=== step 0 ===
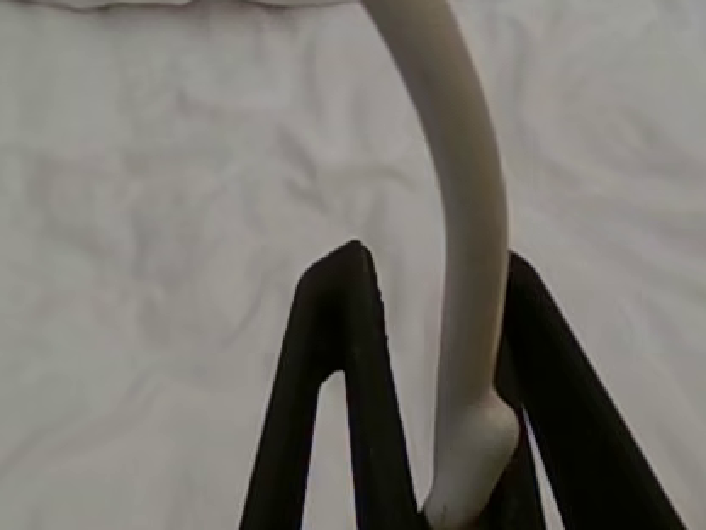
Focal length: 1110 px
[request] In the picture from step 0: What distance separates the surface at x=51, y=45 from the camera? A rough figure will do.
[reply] 32 inches
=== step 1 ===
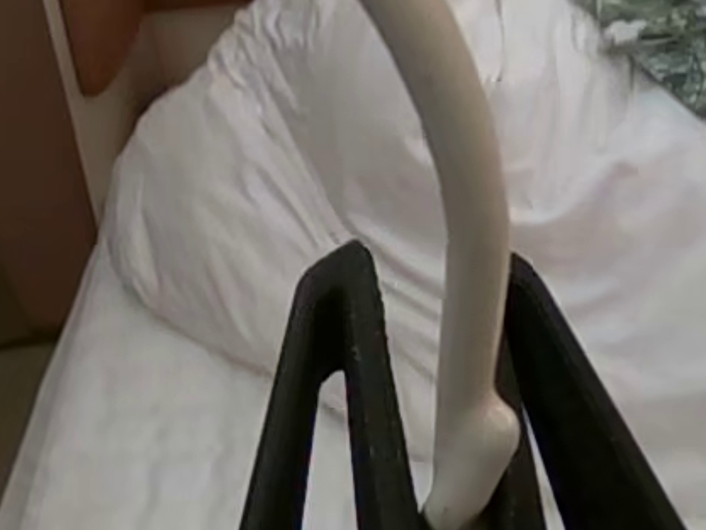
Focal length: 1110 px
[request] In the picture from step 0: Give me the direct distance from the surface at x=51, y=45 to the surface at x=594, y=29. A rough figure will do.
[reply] 15 inches
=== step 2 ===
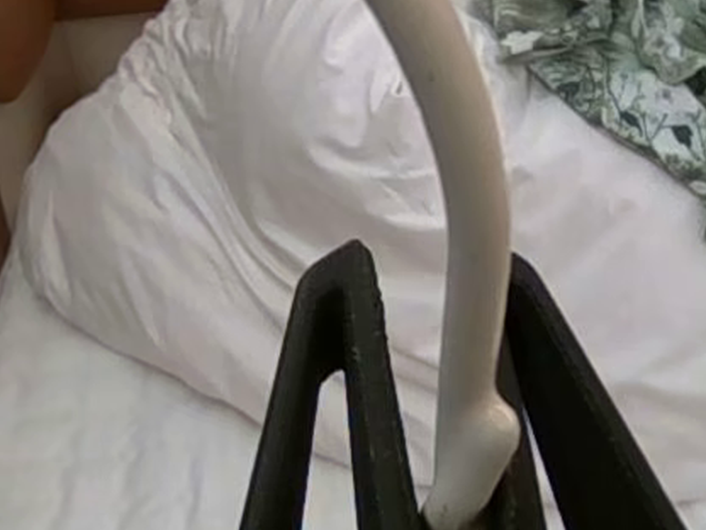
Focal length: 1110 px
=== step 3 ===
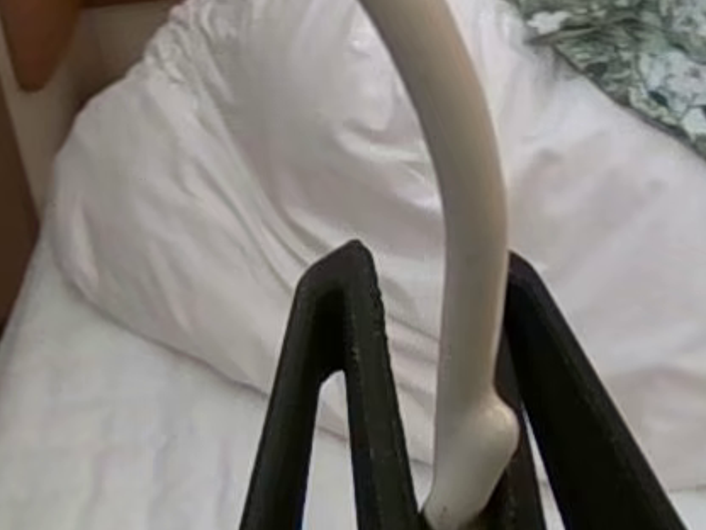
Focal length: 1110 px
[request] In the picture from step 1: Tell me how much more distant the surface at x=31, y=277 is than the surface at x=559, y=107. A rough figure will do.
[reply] 47 inches
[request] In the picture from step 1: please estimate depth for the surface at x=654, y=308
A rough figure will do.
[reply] 37 inches
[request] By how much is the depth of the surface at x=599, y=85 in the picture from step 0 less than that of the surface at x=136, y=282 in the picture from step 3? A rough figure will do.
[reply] 20 inches
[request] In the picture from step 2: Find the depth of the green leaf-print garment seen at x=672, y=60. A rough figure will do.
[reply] 39 inches
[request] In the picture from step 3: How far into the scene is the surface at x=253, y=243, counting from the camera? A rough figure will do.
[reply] 44 inches
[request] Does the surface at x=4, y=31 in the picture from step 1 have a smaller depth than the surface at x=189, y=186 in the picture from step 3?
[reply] no
